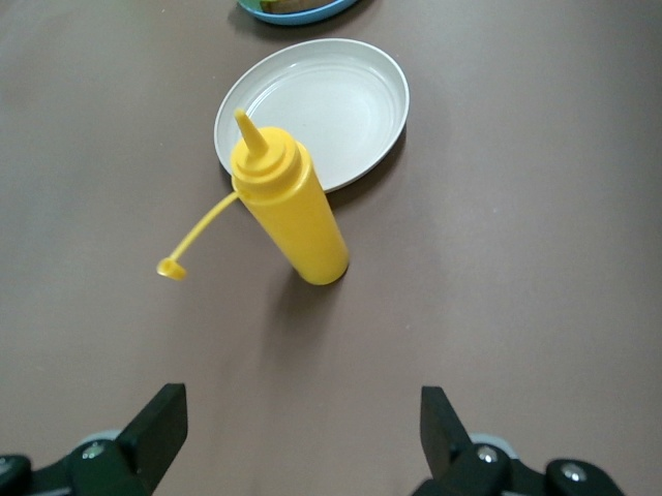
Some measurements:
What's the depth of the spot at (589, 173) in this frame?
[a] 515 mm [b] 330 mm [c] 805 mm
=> [b]
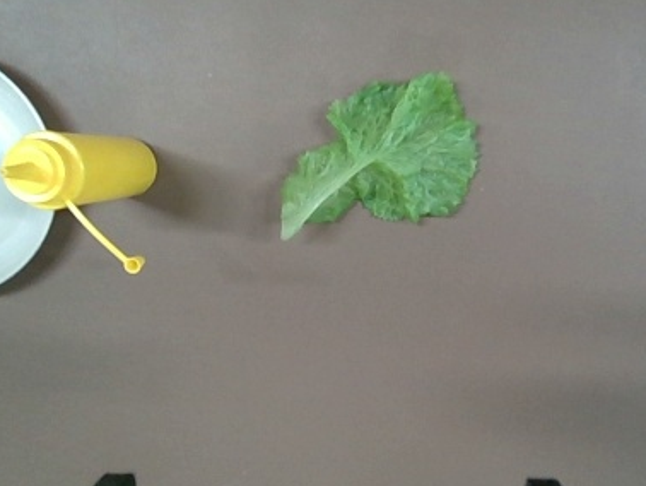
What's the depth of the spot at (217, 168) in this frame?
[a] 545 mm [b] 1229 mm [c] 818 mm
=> [a]
